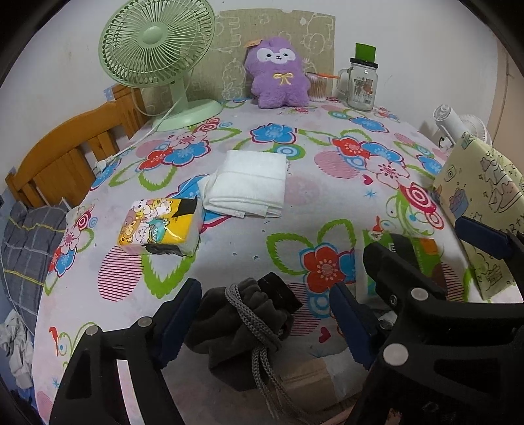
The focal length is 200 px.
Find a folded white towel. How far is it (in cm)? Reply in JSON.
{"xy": [249, 183], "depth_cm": 17.7}
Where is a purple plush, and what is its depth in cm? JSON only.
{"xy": [278, 75], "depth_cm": 34.9}
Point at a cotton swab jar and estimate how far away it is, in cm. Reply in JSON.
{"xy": [318, 86], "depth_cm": 41.1}
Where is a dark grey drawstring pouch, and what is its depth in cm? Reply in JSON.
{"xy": [242, 330], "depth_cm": 9.0}
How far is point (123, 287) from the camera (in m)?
0.137
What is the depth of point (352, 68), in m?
0.343
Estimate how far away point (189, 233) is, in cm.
14.7
